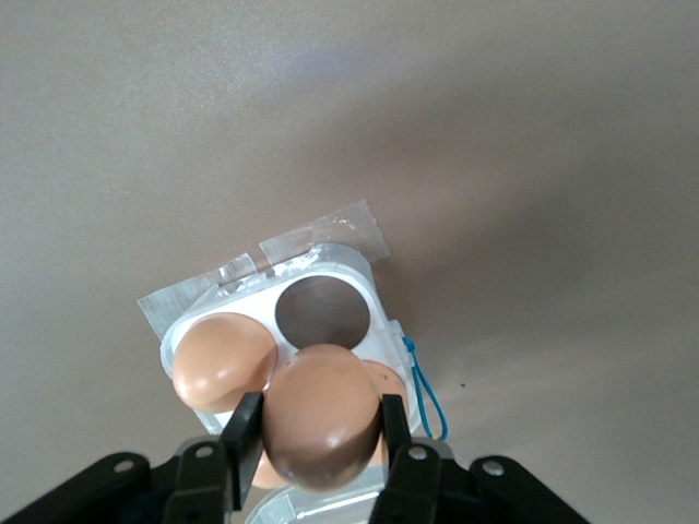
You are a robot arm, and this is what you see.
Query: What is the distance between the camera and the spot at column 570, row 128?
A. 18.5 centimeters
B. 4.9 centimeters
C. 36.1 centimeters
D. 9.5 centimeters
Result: A
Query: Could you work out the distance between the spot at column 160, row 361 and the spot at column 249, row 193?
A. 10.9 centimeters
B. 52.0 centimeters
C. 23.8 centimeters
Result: A
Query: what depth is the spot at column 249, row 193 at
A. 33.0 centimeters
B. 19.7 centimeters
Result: B
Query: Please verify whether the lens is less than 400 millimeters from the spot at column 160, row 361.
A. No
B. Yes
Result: B
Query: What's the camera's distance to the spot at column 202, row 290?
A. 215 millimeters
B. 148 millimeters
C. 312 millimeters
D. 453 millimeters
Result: A
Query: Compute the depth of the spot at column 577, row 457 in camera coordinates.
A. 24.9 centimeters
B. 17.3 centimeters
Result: A
